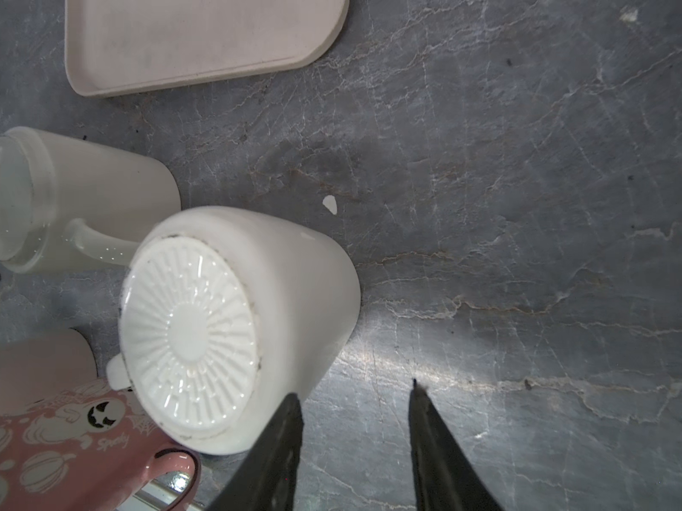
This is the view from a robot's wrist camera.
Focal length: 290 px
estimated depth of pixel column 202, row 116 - 22 cm.
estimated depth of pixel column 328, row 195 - 18 cm.
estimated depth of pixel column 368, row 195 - 17 cm.
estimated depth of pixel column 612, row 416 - 13 cm.
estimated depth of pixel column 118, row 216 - 19 cm.
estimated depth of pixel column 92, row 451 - 19 cm.
